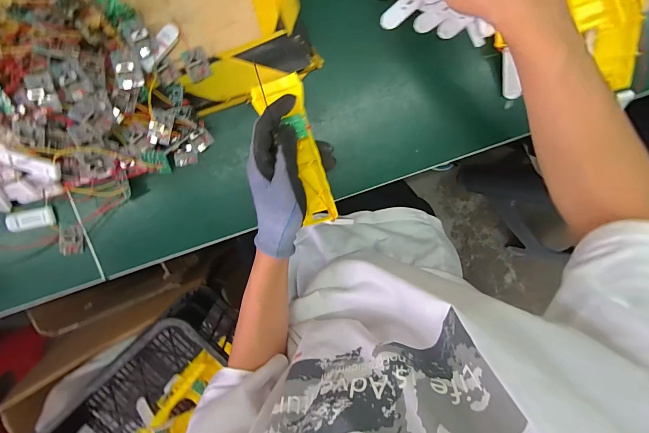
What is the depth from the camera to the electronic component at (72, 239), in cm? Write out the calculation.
Edge pixels: (71, 224), (71, 255)
Actual size parallel to the image plane ≈ 3.9 cm
Size in pixels = 255 − 224 = 31 px
Focal length ≈ 310 px
Distance = focal length × actual size ÷ size in pixels = 310 × 3.9 ÷ 31 = 39.0 cm
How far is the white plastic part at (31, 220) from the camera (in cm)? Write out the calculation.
Edge pixels: (5, 225), (55, 214)
Actual size parallel to the image plane ≈ 6.5 cm
Size in pixels = √((55 − 5)² + (225 − 214)²) = 51 px
Distance = focal length × actual size ÷ size in pixels = 310 × 6.5 ÷ 51 = 39.5 cm
